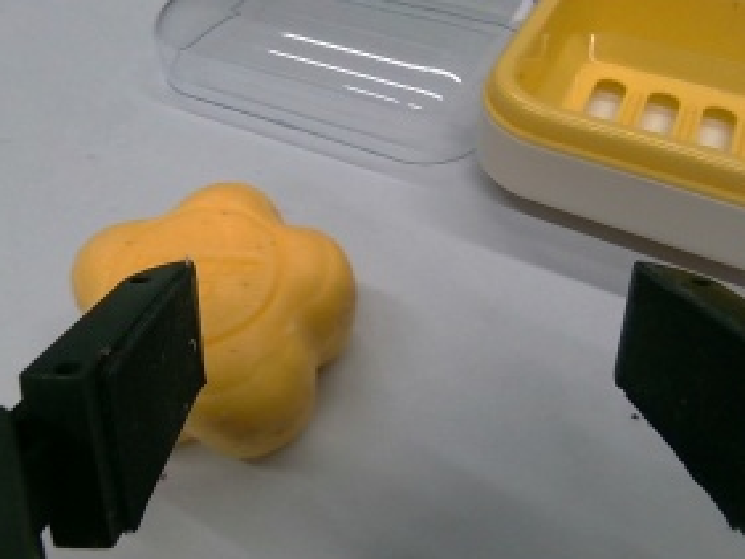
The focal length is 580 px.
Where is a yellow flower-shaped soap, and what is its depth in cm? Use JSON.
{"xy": [277, 290], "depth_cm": 11.8}
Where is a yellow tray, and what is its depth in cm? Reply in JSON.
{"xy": [733, 94], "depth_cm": 18.7}
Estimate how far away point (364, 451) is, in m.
0.13
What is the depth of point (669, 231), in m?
0.15
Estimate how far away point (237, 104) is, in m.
0.21
